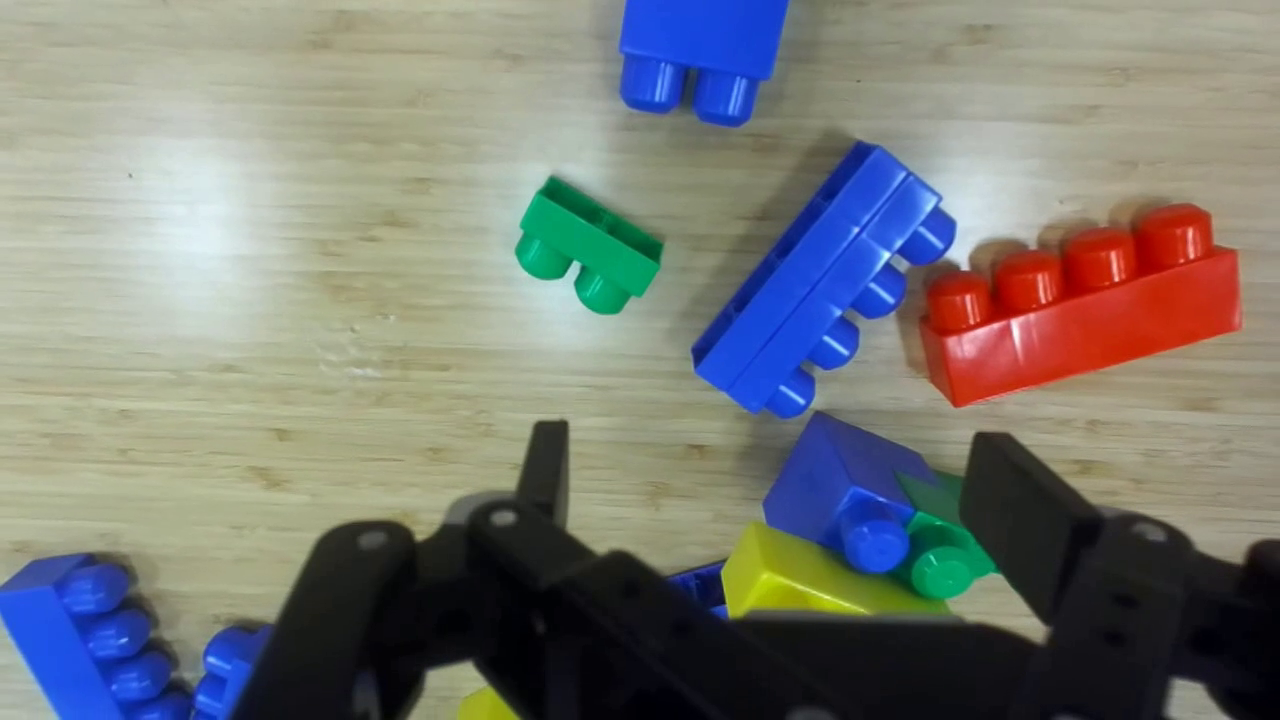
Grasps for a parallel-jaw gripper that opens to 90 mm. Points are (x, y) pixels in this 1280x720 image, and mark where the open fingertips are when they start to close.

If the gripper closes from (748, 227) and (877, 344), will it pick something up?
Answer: Yes

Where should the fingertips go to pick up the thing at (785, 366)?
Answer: [[752, 238], [876, 330]]

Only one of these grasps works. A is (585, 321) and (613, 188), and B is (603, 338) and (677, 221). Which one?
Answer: A

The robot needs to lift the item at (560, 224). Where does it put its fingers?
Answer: [[577, 170], [607, 323]]

